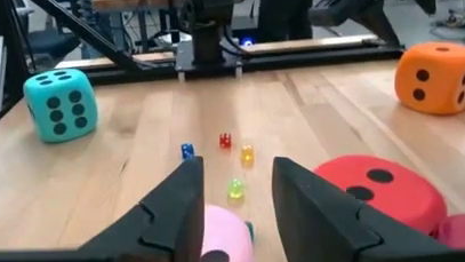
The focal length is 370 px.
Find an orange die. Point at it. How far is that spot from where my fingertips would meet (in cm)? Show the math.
Where the fingertips would meet: at (243, 173), depth ≈ 10.9 cm
Orange die: at (433, 76), depth ≈ 48.1 cm
Forward = object depth - fingertip depth = 48.1 - 10.9 = 37.2 cm
Right of the fingertips ≈ 28.4 cm
Down from the fingertips ≈ -6.2 cm
Total distance = √(forward² + right² + down²) = √(37.2² + 28.4² + (-6.2)²) = 47.2 cm
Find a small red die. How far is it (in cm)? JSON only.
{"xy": [225, 139], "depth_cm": 46.1}
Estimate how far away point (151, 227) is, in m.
0.065
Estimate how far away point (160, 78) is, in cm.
70.5
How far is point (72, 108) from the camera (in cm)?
49.6
